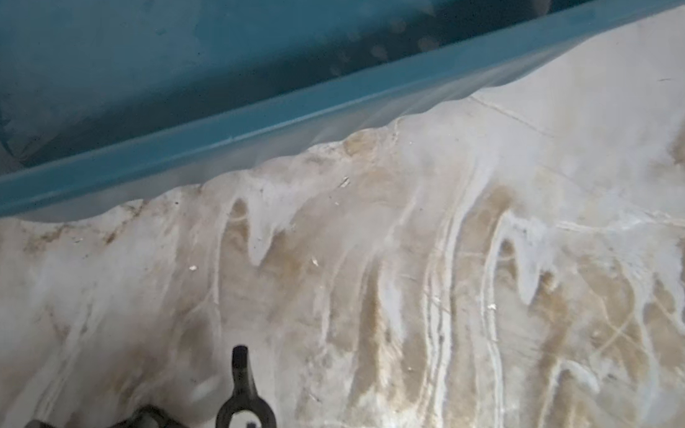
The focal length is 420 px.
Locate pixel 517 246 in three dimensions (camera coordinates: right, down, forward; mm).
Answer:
(56, 11, 161)

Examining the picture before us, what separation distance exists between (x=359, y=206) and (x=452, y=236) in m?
0.03

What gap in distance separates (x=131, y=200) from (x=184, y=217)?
0.02m

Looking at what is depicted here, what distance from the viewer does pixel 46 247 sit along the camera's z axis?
109 millimetres

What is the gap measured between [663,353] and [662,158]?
0.07 metres

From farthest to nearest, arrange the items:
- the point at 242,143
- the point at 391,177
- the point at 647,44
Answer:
the point at 647,44
the point at 391,177
the point at 242,143

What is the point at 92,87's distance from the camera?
0.12 meters

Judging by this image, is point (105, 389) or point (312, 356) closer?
point (105, 389)

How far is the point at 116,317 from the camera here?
0.371ft

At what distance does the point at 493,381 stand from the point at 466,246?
0.133 feet

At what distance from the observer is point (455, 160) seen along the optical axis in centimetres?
16.0

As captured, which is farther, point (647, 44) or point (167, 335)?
point (647, 44)

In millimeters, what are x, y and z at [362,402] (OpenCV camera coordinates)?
(5, 54, 133)

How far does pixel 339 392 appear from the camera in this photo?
132mm

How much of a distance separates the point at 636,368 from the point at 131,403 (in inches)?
6.48

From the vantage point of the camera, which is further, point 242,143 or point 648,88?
point 648,88

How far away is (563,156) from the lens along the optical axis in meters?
0.17

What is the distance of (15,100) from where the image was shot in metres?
0.11

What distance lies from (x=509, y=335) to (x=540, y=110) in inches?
3.07

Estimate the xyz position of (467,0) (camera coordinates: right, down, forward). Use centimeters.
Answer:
(4.3, -7.3, 17.0)

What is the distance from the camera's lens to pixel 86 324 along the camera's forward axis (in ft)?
0.36

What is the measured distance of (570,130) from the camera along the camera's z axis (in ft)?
0.58

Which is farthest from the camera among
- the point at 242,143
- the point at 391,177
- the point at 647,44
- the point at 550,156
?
the point at 647,44
